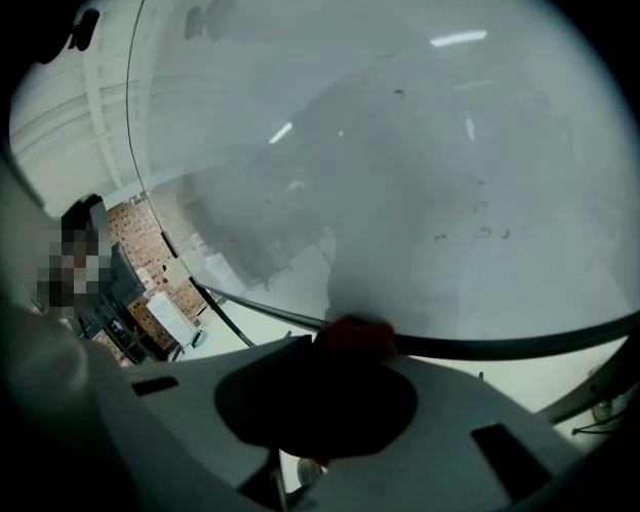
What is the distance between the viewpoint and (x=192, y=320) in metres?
2.110

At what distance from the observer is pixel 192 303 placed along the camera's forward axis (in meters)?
2.154

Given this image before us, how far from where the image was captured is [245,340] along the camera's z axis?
0.898 metres

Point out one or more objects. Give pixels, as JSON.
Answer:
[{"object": "cloth", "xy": [353, 333]}]

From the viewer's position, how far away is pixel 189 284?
7.054 ft
